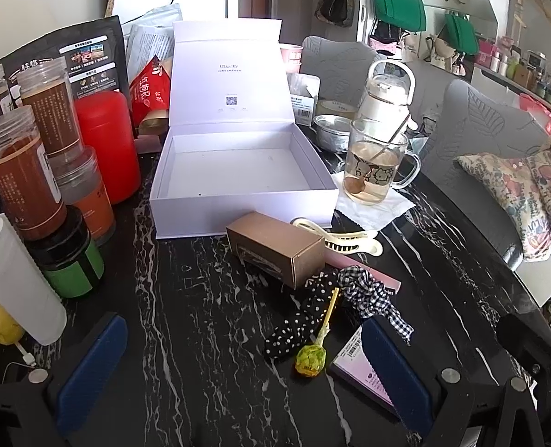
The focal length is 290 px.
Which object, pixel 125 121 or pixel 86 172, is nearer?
pixel 86 172

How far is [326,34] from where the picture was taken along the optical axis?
7.333 ft

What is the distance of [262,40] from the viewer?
0.525 meters

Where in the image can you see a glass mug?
[375,171]

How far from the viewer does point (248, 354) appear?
9.09 inches

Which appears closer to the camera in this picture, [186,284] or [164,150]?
[186,284]

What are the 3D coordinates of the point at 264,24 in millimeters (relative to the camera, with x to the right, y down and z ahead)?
(-10, -418, 492)

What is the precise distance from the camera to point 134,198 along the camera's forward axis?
38.4cm

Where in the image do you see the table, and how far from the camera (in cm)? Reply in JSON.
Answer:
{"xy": [197, 382], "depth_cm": 20.5}

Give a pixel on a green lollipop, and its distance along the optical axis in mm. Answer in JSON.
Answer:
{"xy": [310, 359], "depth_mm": 209}

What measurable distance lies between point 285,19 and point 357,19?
5.599 ft

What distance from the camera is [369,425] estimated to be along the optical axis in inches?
7.31

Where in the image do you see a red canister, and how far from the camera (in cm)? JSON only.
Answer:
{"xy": [106, 151], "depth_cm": 31.2}

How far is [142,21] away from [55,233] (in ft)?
1.992

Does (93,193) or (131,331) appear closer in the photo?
(131,331)

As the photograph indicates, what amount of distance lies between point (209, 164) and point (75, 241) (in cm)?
27.7

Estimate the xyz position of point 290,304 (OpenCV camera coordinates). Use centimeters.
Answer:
(1.6, 8.0, 27.7)

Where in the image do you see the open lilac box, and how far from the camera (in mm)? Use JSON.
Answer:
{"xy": [238, 178], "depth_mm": 432}

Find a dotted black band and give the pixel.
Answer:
[298,322]

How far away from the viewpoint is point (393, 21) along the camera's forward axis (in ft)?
4.921

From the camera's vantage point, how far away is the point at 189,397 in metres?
0.193

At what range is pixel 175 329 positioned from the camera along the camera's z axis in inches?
9.46

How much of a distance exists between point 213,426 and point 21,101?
38.1 cm
